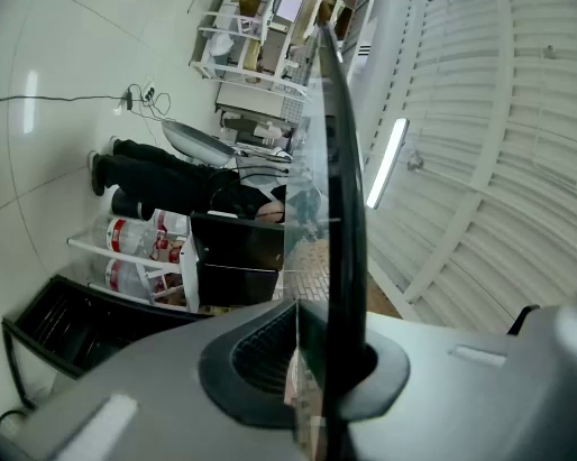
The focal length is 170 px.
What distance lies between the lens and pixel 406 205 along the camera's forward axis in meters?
1.901

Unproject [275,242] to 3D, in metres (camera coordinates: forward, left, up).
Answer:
(0.733, 0.056, -0.054)

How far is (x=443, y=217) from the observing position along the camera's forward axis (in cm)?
140.1

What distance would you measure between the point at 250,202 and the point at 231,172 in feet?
0.662

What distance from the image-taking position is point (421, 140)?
164.9 centimetres

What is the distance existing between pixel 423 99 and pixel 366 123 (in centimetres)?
106.5

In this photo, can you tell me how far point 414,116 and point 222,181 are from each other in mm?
2663

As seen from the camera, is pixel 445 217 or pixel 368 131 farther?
pixel 368 131

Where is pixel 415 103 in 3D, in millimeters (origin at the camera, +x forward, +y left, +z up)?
(1664, -1827, 1806)

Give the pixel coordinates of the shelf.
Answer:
(275, 11)

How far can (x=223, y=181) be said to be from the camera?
0.872m

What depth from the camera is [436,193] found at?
149.6 centimetres

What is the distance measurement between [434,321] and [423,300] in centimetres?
26.7

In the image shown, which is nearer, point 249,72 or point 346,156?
point 346,156

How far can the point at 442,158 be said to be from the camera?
4.552 feet

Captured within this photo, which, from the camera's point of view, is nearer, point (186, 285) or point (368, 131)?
point (186, 285)

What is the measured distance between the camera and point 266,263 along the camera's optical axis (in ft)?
2.904

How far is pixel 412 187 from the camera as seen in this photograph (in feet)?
5.977
